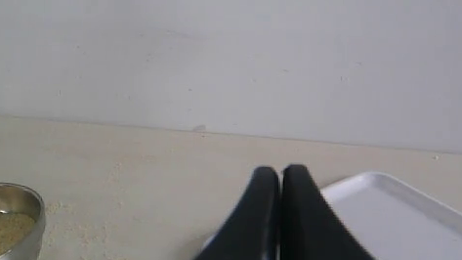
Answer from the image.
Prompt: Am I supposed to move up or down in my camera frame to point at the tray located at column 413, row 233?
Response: Down

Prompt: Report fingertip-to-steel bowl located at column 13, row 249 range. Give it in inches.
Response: 13.4 in

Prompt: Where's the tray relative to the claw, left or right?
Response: Right

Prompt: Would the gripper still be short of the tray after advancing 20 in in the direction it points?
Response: No

